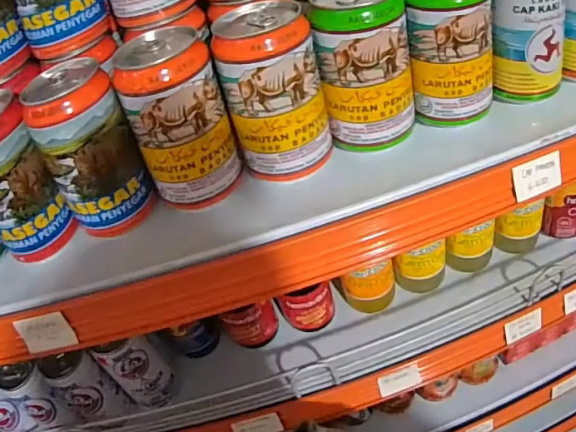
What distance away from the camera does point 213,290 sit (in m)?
0.331

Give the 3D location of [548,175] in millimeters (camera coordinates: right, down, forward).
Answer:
(184, -24, 332)

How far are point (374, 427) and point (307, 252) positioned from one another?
1.453ft

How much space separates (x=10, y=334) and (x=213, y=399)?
197mm

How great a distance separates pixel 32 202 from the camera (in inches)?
12.55

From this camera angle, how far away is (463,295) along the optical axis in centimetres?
49.1

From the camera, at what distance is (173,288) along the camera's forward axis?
32.8 centimetres

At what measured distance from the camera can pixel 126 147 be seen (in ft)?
1.069

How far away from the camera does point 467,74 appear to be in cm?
32.7

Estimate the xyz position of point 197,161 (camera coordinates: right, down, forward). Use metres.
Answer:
(-0.058, -0.034, 0.326)

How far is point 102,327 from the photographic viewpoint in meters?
0.330

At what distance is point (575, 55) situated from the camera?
359 millimetres

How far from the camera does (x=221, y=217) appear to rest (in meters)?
0.352

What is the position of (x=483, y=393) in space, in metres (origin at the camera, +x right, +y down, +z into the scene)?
(0.259, 0.257, 0.647)

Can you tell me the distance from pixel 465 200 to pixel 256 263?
145 millimetres
